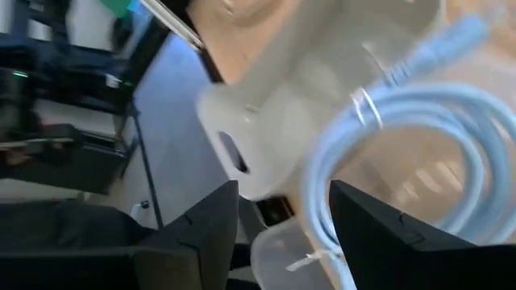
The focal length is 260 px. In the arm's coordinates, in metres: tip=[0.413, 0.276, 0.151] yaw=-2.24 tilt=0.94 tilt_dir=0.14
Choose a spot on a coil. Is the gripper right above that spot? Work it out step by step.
Coil: pixel (322, 209)
Spot straight below the gripper: (403, 198)
Gap right in the image ≈ -0.031 m
Gap up in the image ≈ -0.009 m
Image right, in the arm's axes = (cos(yaw), sin(yaw)) = (cos(-2.24), sin(-2.24)) = (-0.620, -0.784)
Image up, in the arm's axes = (-sin(yaw), cos(yaw)) = (0.784, -0.620)
Move = gap right · image right + gap up · image up = -0.031 · (-0.620, -0.784) + (-0.009) · (0.784, -0.620) = (0.012, 0.030) m
Goal = tip + move = (0.413, 0.276) + (0.012, 0.030) = (0.425, 0.306) m
Distance to move = √(0.012² + 0.030²) = 0.032 m
Lined up (within 0.02 m)? 0.032 ≥ 0.02, so no
